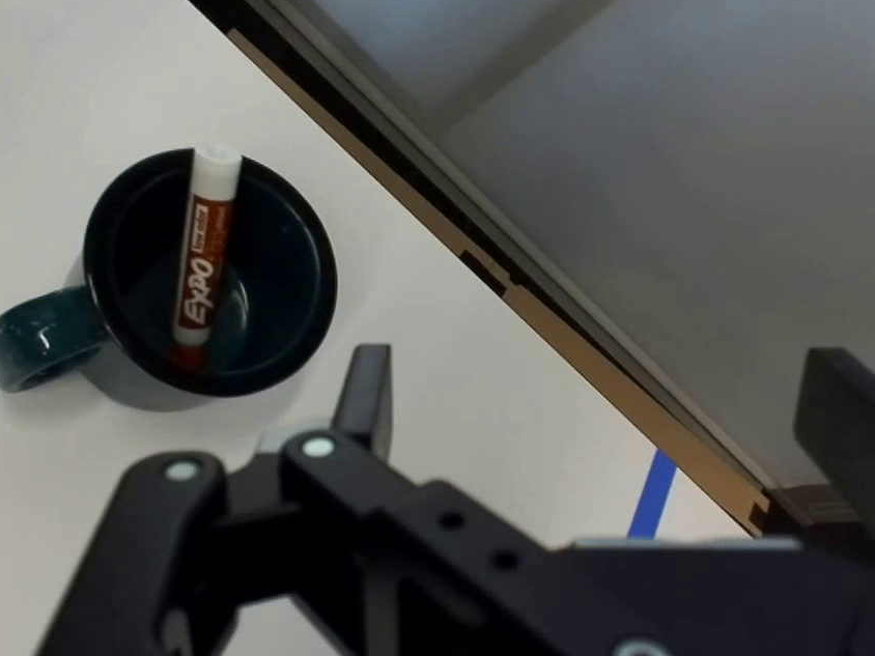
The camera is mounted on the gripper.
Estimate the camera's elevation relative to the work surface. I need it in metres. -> 0.381 meters
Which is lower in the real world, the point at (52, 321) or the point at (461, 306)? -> The point at (461, 306)
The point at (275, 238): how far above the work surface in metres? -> 0.067 meters
